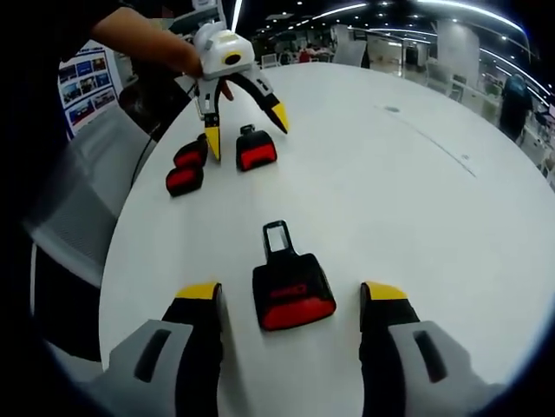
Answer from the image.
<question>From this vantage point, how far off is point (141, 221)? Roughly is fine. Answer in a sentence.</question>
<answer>The camera is 0.21 m from point (141, 221).</answer>
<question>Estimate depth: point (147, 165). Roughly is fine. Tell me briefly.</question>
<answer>About 0.34 m.</answer>
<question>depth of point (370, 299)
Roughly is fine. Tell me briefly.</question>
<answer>Somewhere near 0.08 m.</answer>
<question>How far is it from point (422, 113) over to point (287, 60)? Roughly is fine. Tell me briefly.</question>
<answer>Somewhere around 4.71 m.</answer>
